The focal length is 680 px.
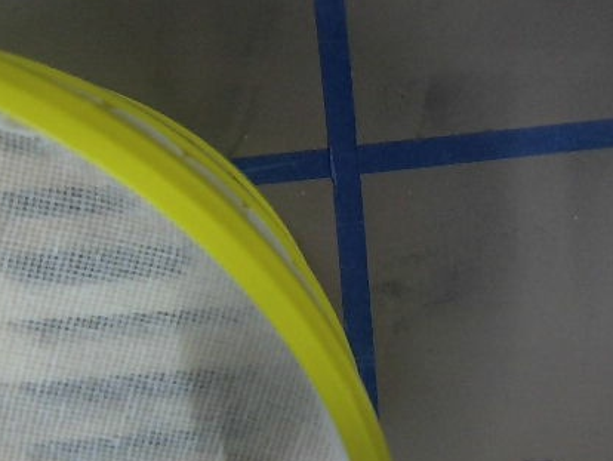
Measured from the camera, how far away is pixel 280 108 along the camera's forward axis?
0.232 meters

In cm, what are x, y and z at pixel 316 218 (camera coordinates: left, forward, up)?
(-0.3, 23.9, 0.4)

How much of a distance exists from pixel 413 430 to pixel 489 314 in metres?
0.052

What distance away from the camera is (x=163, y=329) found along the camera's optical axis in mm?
153

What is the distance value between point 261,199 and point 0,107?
13.0 cm

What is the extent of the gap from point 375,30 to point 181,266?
120 millimetres

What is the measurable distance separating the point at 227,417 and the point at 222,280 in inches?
1.27

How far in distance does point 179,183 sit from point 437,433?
0.181 m

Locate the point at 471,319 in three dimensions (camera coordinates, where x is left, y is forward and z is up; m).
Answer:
(-0.061, 0.249, -0.033)

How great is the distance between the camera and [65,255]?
0.149 metres

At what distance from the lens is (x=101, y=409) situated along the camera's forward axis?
0.156 m

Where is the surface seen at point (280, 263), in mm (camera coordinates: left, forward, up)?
(5, 120, -6)

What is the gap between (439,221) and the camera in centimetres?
24.2

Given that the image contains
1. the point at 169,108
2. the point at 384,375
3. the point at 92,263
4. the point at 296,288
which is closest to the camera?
the point at 296,288

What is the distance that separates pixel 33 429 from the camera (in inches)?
6.15

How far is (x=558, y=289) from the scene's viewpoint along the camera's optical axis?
249 mm

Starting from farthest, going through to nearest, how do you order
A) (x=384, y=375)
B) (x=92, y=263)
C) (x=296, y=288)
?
(x=384, y=375)
(x=92, y=263)
(x=296, y=288)

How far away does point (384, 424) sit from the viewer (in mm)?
255

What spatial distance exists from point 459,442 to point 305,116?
135mm

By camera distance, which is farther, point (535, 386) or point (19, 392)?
point (535, 386)

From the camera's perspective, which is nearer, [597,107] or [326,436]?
[326,436]

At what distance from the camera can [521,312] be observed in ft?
0.818
